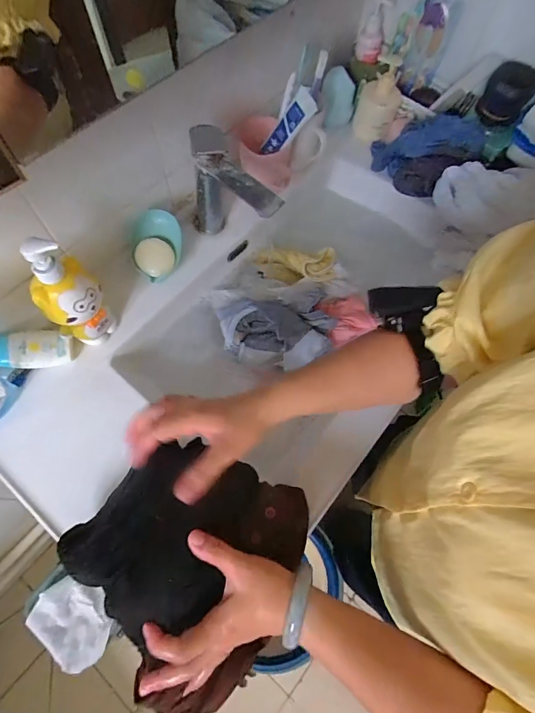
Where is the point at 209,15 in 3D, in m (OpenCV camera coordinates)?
(-0.108, -0.632, 0.703)

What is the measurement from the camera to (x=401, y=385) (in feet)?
1.268

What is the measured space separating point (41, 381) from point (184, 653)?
0.392 meters

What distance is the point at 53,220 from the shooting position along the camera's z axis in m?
0.506

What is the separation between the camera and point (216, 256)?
70.0 centimetres

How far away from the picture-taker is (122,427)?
0.531 meters

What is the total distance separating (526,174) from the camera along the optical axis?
0.572 meters

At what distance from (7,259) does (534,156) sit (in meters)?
0.827

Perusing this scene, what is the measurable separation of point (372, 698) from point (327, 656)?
4.3 cm

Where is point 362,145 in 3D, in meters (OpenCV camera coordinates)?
(0.190, -0.420, 0.755)

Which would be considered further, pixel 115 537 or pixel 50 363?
pixel 50 363

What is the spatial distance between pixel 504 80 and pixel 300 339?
1.801 feet

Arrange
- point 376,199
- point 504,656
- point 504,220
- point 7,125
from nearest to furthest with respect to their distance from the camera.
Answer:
point 504,656, point 7,125, point 504,220, point 376,199

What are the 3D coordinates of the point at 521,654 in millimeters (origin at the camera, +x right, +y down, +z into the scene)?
(141, 166, 211)

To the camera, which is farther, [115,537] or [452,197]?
[452,197]

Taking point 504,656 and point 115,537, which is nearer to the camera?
point 504,656

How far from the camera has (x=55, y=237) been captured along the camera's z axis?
51.8 centimetres

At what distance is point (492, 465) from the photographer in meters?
0.251

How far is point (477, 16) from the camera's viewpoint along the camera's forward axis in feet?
2.325

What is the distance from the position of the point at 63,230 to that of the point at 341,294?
453 millimetres

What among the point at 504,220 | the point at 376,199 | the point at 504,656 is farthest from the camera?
the point at 376,199

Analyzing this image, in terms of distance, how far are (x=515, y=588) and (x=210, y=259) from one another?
0.624 meters

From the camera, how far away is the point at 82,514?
472 mm
